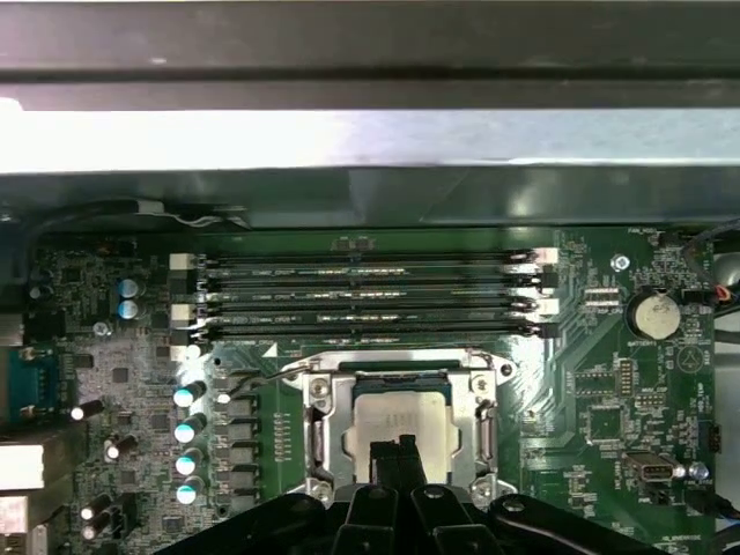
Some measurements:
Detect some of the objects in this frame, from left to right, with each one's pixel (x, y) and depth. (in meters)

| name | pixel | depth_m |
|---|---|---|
| cylindrical capacitor | [88, 409] | 0.191 |
| cylindrical capacitor | [90, 531] | 0.187 |
| cylindrical capacitor | [100, 503] | 0.193 |
| cylindrical capacitor | [127, 443] | 0.195 |
| cylindrical capacitor | [127, 289] | 0.190 |
| cylindrical capacitor | [127, 310] | 0.190 |
| cylindrical capacitor | [184, 397] | 0.191 |
| cylindrical capacitor | [189, 429] | 0.191 |
| cylindrical capacitor | [189, 461] | 0.192 |
| cylindrical capacitor | [189, 491] | 0.192 |
| black RAM slot | [367, 316] | 0.199 |
| metal CPU socket bracket | [445, 398] | 0.196 |
| black RAM slot | [509, 257] | 0.199 |
| green motherboard | [605, 416] | 0.204 |
| black cable | [688, 252] | 0.203 |
| cylindrical capacitor | [697, 470] | 0.203 |

